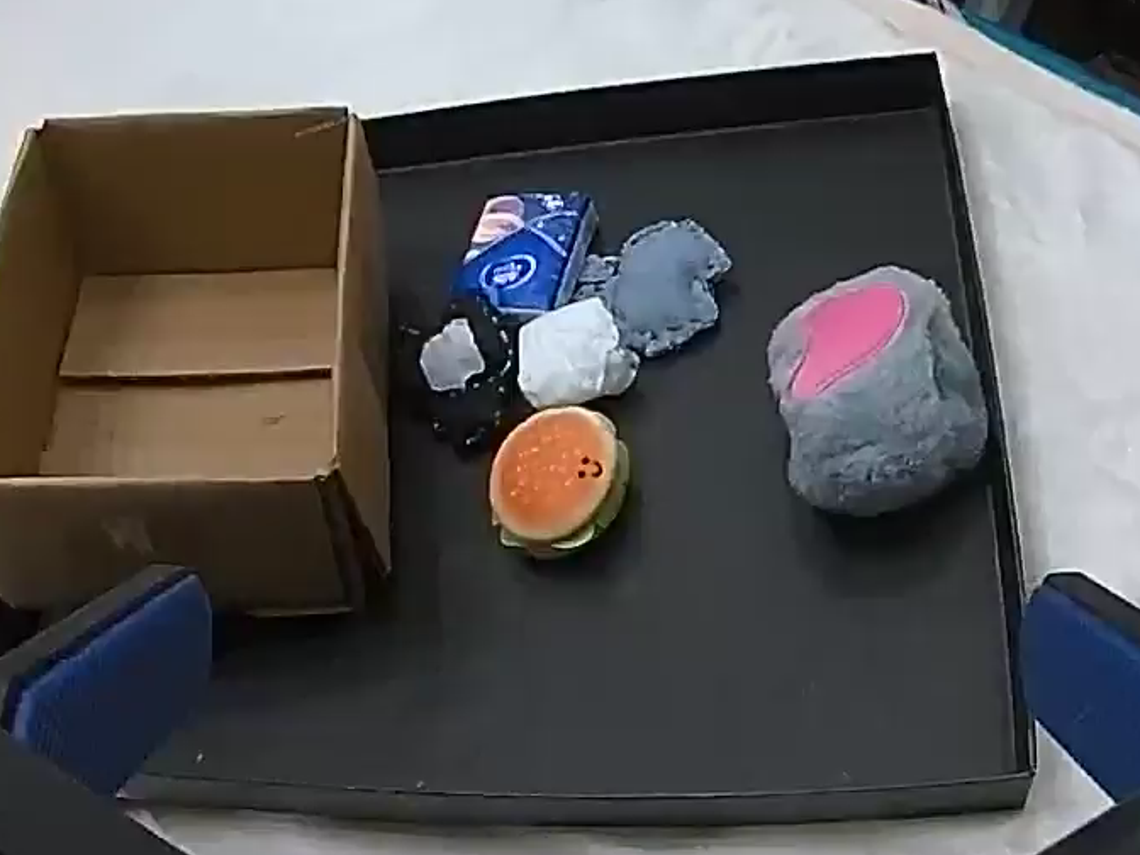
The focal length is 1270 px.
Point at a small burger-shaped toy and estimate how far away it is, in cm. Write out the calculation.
Position in the image: (555, 491)
Opposite edges: (558, 409), (558, 553)
Size in the image = 553 - 409 = 144 px
True size ≈ 5.2 cm
Distance from the camera = focal length · true size / size in the image = 1270 · 5.2 / 144 = 45.9 cm
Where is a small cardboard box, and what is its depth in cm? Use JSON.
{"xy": [168, 368], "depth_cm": 50.5}
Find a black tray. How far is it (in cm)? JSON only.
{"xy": [743, 659], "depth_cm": 39.7}
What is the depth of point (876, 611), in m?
0.396
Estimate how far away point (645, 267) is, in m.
0.501
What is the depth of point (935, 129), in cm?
53.6
